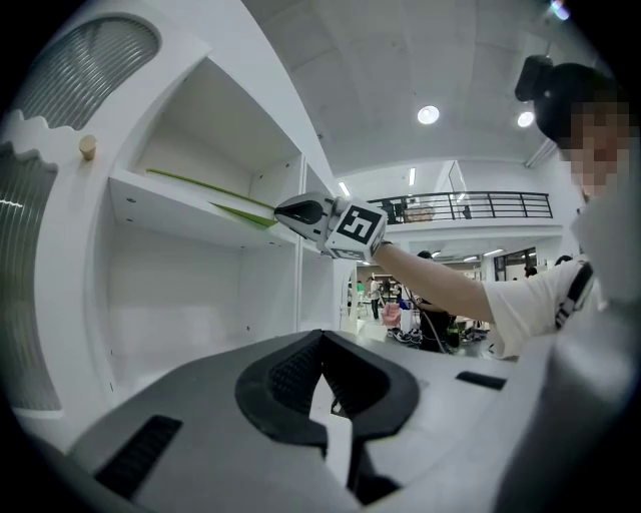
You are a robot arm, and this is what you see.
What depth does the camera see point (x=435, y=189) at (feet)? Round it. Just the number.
14

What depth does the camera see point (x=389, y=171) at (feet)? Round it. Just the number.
14

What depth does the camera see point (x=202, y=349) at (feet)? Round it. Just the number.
1

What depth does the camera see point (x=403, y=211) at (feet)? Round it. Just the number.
12

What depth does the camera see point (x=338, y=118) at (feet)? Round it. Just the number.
10

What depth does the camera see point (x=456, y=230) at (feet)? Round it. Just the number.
10

